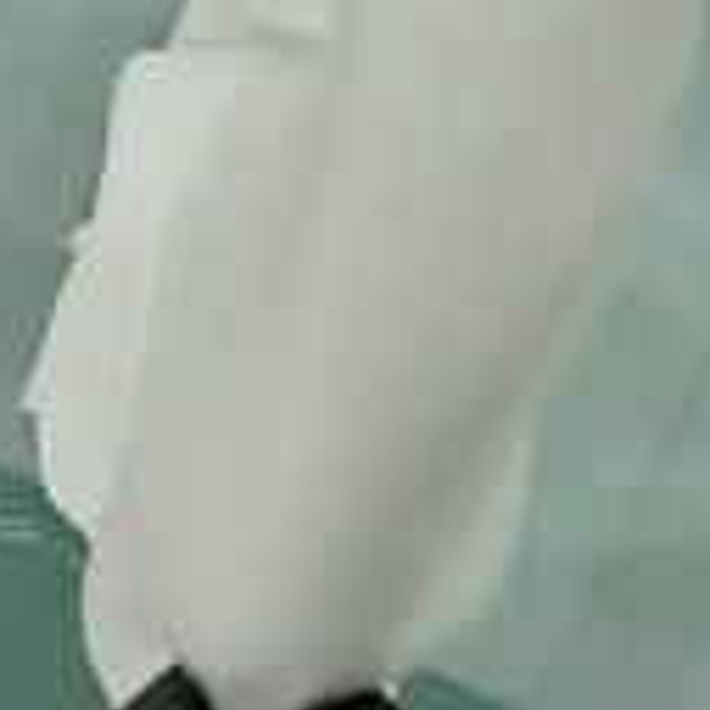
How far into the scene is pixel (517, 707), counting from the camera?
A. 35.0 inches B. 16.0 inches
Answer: B.
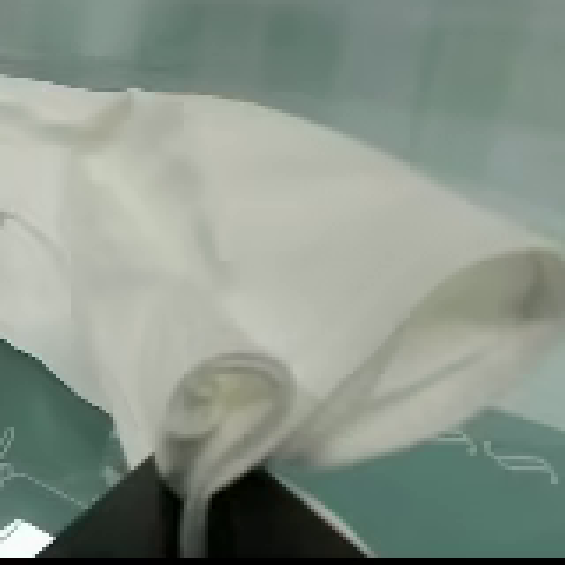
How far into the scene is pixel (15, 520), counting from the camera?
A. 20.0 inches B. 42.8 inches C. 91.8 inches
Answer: A.
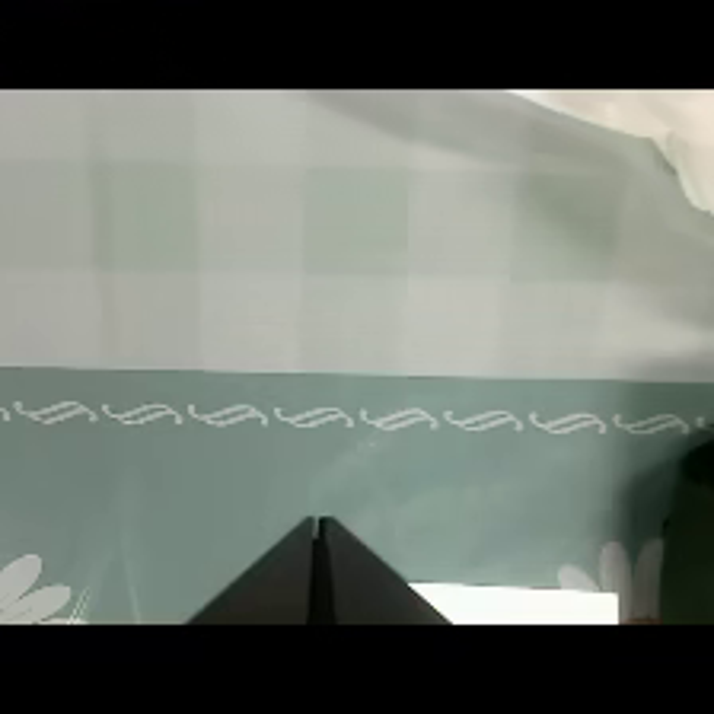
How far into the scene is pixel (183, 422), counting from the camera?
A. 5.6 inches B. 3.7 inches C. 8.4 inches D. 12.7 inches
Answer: D.
